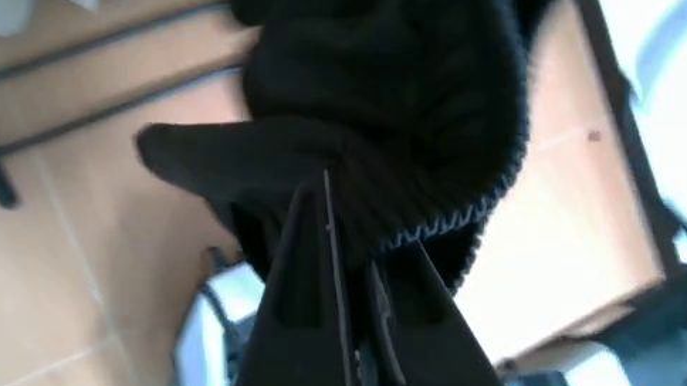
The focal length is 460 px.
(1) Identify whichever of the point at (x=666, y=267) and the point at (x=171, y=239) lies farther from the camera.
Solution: point at (x=666, y=267)
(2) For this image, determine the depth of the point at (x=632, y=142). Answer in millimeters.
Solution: 1536
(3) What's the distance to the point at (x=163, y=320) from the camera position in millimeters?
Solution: 1070
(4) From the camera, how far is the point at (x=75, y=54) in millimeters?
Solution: 1018
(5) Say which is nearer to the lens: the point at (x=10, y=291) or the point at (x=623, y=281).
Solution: point at (x=10, y=291)
